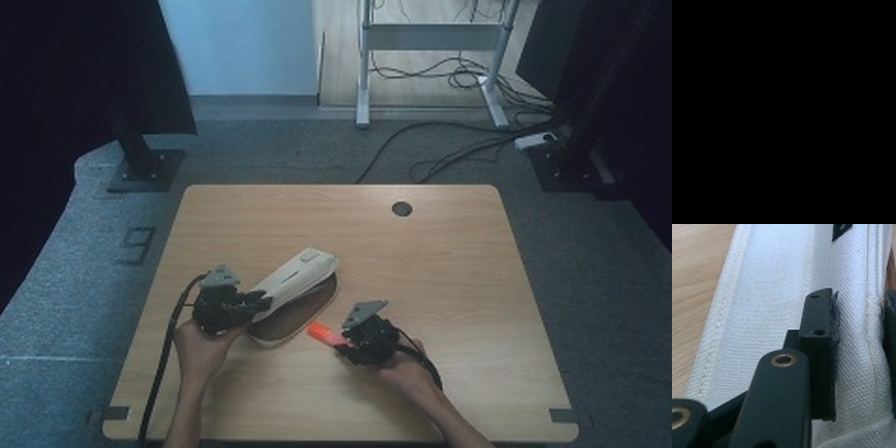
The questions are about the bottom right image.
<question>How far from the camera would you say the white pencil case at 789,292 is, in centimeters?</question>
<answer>19.8 cm</answer>
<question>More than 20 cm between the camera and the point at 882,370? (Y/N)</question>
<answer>N</answer>
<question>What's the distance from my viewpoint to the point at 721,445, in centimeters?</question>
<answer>6.9 cm</answer>
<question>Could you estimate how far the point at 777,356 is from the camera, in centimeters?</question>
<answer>7.9 cm</answer>
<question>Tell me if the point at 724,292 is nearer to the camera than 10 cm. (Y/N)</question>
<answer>N</answer>
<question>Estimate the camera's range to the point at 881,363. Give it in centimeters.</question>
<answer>9.4 cm</answer>
